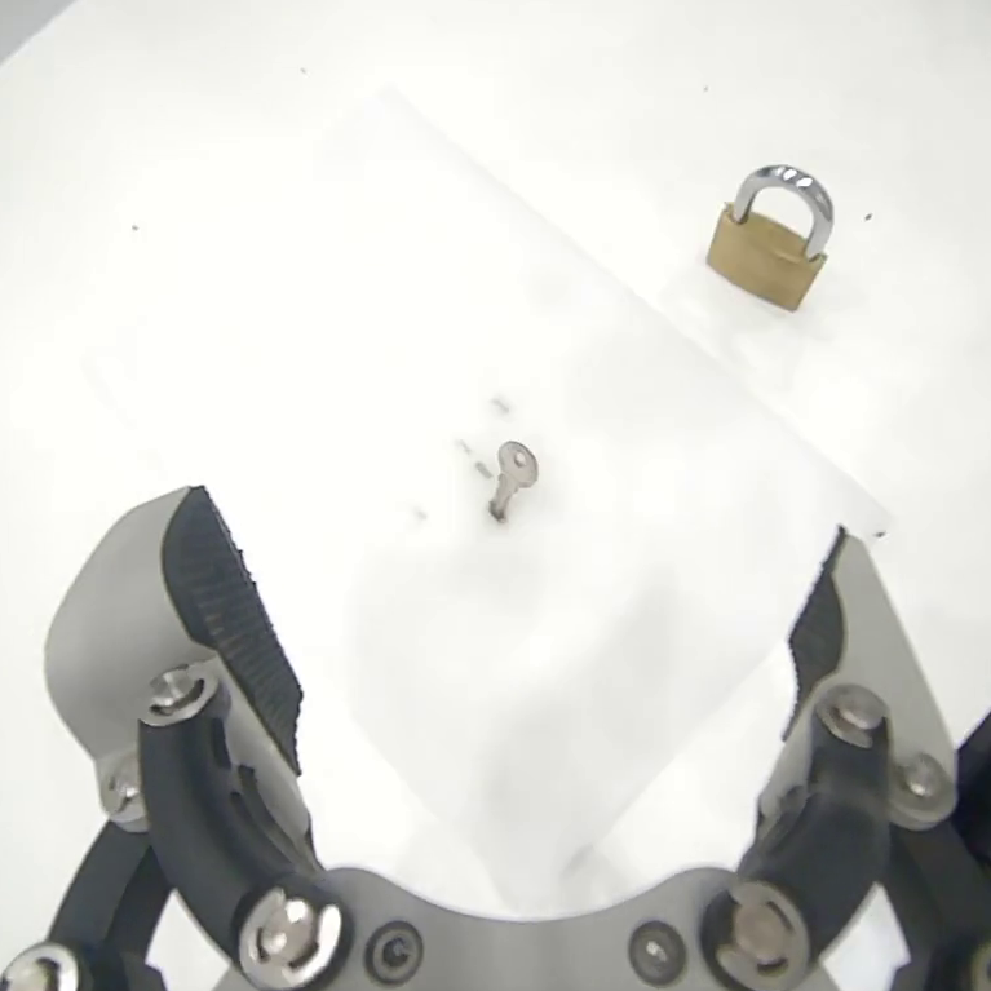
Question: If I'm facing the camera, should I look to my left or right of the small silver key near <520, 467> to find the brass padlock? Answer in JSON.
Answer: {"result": "left"}

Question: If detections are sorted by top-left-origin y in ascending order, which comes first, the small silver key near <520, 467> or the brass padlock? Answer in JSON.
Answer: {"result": "the brass padlock"}

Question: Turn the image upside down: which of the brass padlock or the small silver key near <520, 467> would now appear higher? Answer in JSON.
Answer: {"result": "the small silver key"}

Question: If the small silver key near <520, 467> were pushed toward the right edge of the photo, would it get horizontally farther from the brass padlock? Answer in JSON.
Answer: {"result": "no"}

